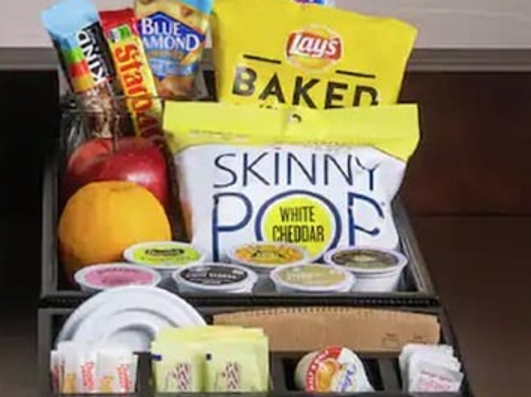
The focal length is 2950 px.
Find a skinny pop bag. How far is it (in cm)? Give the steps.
Pixel: (290, 173)
Edge pixels: (176, 173), (401, 173)
Apparent size = 401 - 176 = 225 px
Physical size ≈ 13.4 cm
Depth = focal length · physical size / apparent size = 2950 · 13.4 / 225 = 175.7 cm
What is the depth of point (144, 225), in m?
1.752
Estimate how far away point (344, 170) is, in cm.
175.8
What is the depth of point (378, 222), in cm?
174.8
